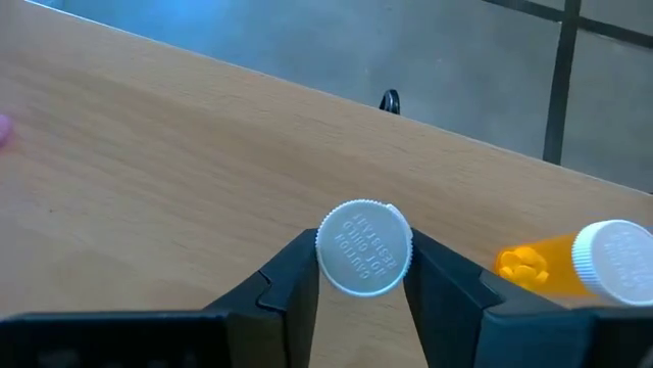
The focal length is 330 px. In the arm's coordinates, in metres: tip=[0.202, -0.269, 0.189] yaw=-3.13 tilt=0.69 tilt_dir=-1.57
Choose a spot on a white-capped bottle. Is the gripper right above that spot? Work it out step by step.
White-capped bottle: pixel (365, 248)
Where the gripper would land: (365, 241)
Error right in the image ≈ -0.001 m
Error up in the image ≈ -0.005 m
Image right, in the arm's axes = (cos(yaw), sin(yaw)) = (cos(-3.13), sin(-3.13)) = (-1.000, -0.012)
Image up, in the arm's axes = (-sin(yaw), cos(yaw)) = (0.012, -1.000)
Move = error right · image right + error up · image up = -0.001 · (-1.000, -0.012) + (-0.005) · (0.012, -1.000) = (0.001, 0.005) m
Goal = tip + move = (0.202, -0.269) + (0.001, 0.005) = (0.203, -0.264) m
Distance to move = √(0.001² + 0.005²) = 0.005 m
Lined up (within 0.02 m)? 0.005 < 0.02, so yes
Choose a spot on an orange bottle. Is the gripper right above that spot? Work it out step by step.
Orange bottle: pixel (571, 263)
Where the gripper would land: (365, 241)
Error right in the image ≈ 0.071 m
Error up in the image ≈ -0.007 m
Image right, in the arm's axes = (cos(yaw), sin(yaw)) = (cos(-3.13), sin(-3.13)) = (-1.000, -0.012)
Image up, in the arm's axes = (-sin(yaw), cos(yaw)) = (0.012, -1.000)
Move = error right · image right + error up · image up = 0.071 · (-1.000, -0.012) + (-0.007) · (0.012, -1.000) = (-0.071, 0.006) m
Goal = tip + move = (0.202, -0.269) + (-0.071, 0.006) = (0.131, -0.263) m
Distance to move = √((-0.071)² + 0.006²) = 0.071 m
Lined up (within 0.02 m)? 0.071 ≥ 0.02, so no
